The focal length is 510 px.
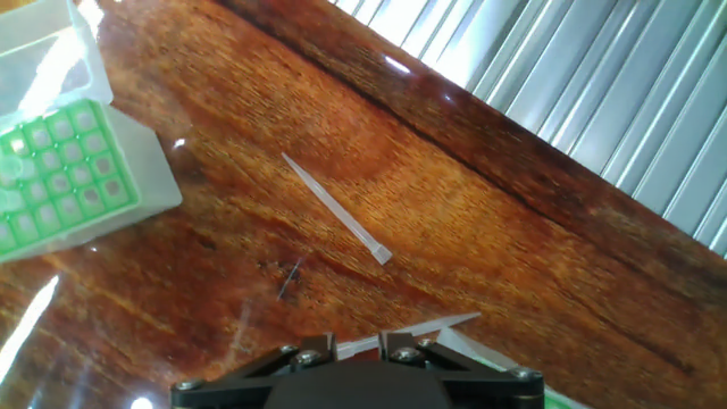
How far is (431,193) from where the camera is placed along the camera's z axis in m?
0.52

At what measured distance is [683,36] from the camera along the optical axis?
54.2 centimetres

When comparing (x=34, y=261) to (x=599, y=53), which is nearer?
(x=34, y=261)

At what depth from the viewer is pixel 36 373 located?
49.5 centimetres

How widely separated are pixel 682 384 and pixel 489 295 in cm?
22.2

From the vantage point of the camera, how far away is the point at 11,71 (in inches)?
18.26

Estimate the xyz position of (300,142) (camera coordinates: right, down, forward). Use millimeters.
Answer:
(-67, -58, 514)

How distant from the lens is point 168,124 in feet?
1.66

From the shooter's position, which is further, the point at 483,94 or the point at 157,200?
the point at 483,94

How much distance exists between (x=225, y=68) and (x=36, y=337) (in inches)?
12.51

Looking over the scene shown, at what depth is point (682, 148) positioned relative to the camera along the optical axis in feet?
1.77

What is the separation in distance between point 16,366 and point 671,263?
66.1cm

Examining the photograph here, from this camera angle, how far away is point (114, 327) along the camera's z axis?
0.50m

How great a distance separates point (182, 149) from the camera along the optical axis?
1.665ft

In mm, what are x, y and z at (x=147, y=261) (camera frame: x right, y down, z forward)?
(-215, 60, 504)

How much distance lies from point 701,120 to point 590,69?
0.429 ft

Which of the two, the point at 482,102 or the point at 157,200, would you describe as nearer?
the point at 157,200

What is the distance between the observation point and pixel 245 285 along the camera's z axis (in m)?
0.51

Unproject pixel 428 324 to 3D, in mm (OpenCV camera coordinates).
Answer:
(62, 125, 517)

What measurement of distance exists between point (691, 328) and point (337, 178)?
397mm

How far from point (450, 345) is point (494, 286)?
0.07 metres
